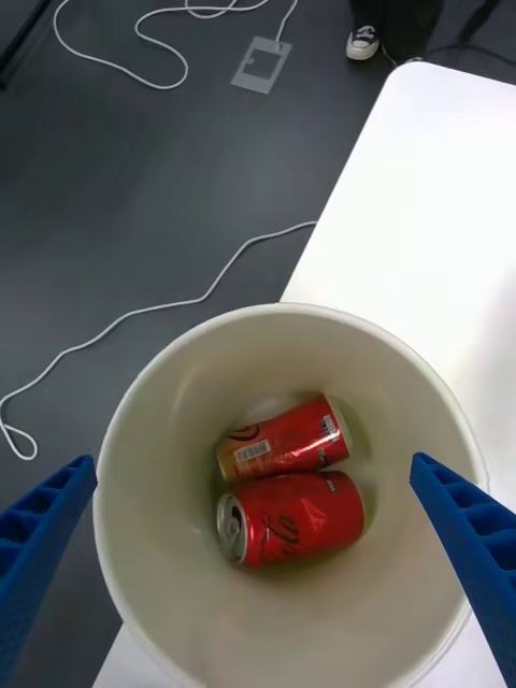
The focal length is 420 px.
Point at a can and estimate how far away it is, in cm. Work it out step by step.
Pixel: (278, 519)
Endpoints: (217, 532), (362, 503)
Span in the image = √((362 - 217)² + (532 - 503)²) = 148 px
Actual span ≈ 11.9 cm
Distance = focal length · actual span / span in the image = 420 · 11.9 / 148 = 33.8 cm
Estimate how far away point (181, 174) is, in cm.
151.8
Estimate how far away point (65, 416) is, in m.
1.286
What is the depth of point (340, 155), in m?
1.489
